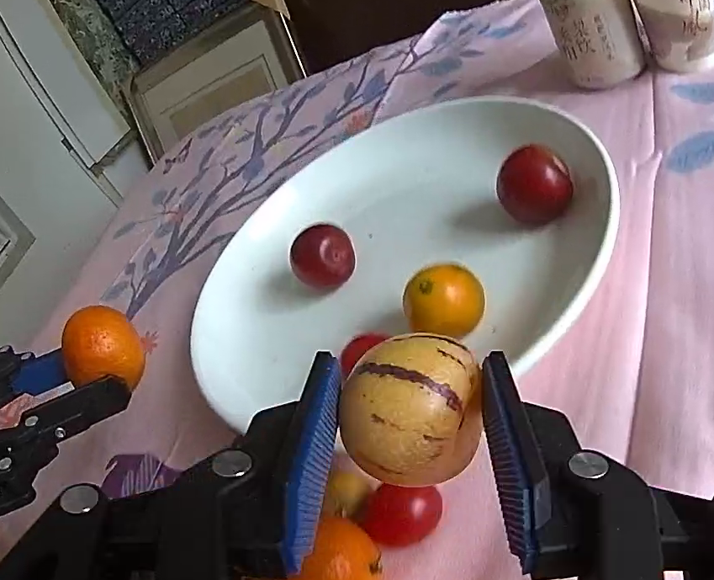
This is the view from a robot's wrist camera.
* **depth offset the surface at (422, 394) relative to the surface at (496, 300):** -0.138 metres
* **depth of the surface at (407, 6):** 1.074 metres
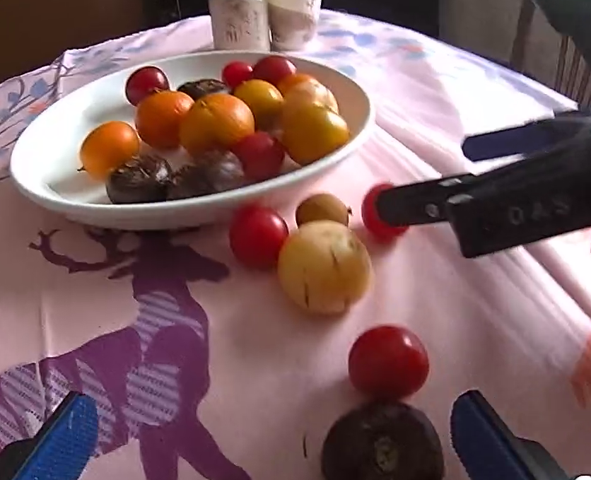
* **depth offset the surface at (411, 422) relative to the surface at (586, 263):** -0.080 metres
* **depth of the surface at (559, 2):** 0.109 metres
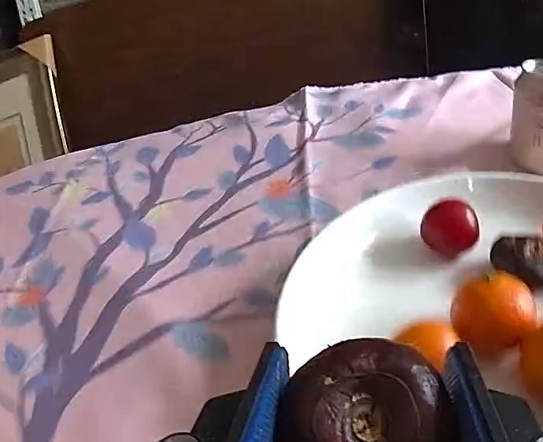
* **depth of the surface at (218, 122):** 0.553 metres
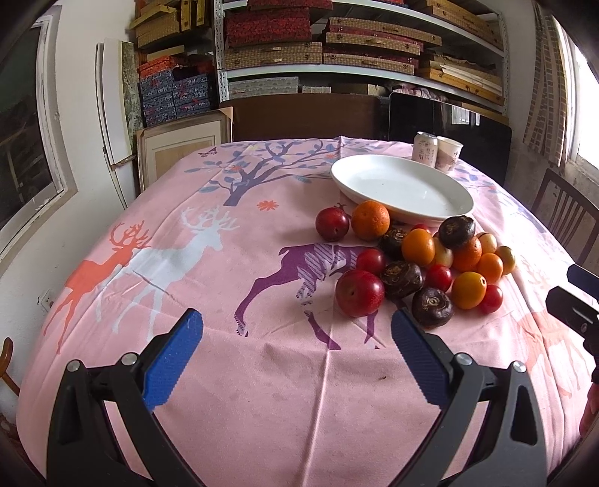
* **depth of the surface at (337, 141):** 0.626 metres
